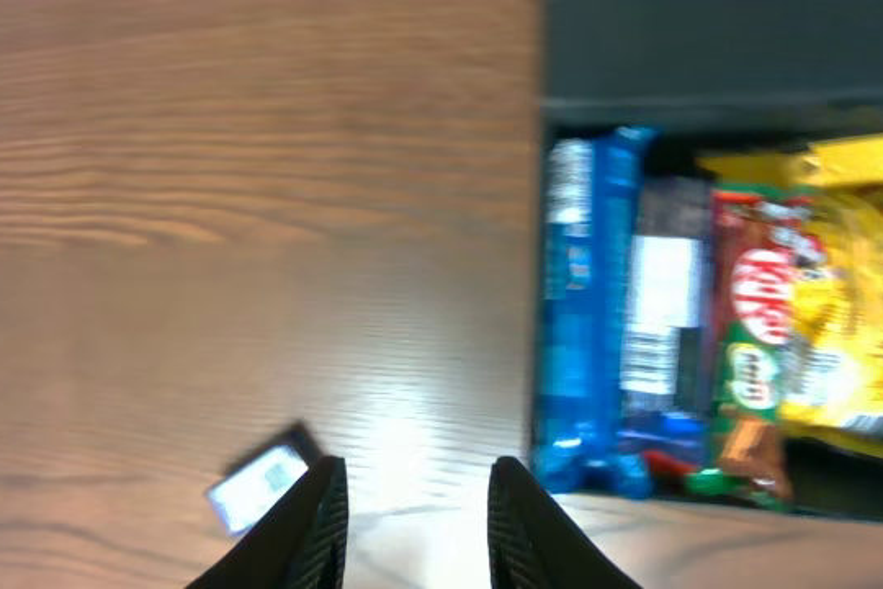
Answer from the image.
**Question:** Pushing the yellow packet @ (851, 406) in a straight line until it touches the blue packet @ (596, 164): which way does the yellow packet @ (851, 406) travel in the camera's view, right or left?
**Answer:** left

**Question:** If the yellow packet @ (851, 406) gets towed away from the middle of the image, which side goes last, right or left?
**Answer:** left

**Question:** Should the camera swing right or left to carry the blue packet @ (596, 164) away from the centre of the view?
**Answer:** left

